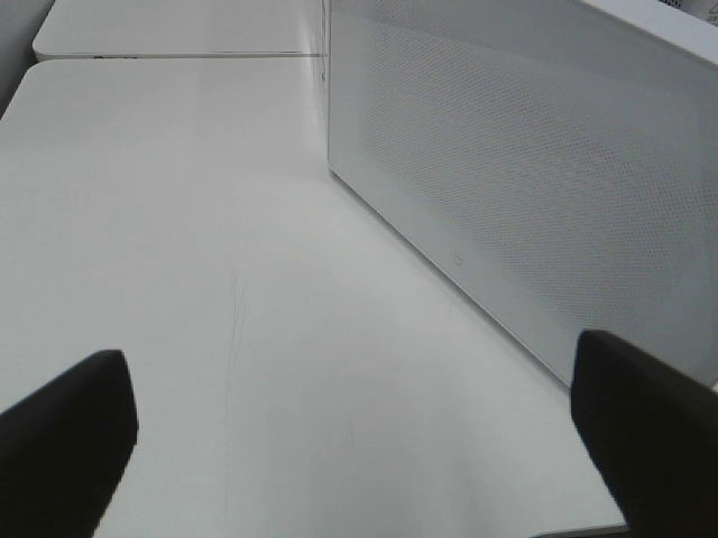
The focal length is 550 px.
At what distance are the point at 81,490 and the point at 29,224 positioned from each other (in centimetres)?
46.3

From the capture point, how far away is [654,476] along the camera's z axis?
0.310 ft

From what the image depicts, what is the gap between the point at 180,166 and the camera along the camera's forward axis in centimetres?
55.1

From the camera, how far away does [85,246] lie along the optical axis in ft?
1.562

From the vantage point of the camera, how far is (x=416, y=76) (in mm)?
386

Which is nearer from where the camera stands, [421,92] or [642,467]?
[642,467]

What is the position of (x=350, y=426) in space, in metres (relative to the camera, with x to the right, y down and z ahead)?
(-0.004, 0.123, 0.375)

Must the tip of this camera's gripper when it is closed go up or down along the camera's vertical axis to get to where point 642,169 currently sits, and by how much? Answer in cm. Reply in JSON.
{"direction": "up", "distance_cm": 6.9}

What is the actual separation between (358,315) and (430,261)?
0.279 feet

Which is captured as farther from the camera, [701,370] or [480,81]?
[480,81]

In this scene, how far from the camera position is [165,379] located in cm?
39.4

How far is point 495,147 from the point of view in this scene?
354 millimetres

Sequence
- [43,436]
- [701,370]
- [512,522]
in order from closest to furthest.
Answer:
[43,436] → [701,370] → [512,522]

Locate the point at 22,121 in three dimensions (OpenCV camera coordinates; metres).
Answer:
(-0.353, -0.130, 0.591)

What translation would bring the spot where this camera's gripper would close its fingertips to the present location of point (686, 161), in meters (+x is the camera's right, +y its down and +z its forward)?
(0.153, -0.070, 0.139)

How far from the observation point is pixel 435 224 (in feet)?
1.465

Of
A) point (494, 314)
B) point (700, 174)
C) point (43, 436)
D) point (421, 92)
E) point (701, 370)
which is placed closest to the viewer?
point (43, 436)

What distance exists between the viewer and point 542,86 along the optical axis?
30.6 cm

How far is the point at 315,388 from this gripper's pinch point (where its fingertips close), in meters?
0.283

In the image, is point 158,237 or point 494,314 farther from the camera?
point 158,237

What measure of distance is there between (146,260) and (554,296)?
0.324 metres

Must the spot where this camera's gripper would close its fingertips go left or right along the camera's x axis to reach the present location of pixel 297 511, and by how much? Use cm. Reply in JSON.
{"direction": "left", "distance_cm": 3.6}

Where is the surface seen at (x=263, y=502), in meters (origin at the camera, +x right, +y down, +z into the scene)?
(-0.057, 0.158, 0.340)

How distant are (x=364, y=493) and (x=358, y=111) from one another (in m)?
0.292

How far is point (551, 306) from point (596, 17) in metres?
0.188

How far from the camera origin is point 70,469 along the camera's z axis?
96 mm

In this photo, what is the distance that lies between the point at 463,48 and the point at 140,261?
0.308m
